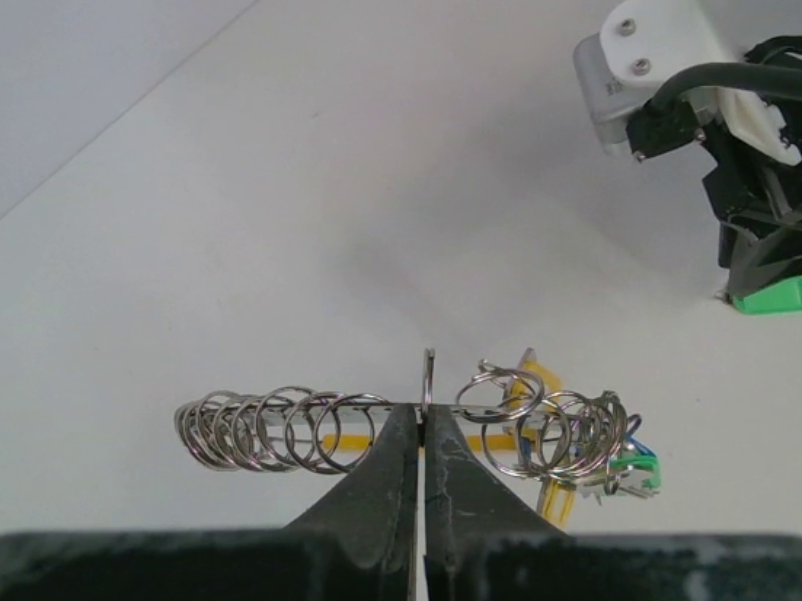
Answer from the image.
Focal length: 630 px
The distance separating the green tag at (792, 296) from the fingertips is 12.6 inches.
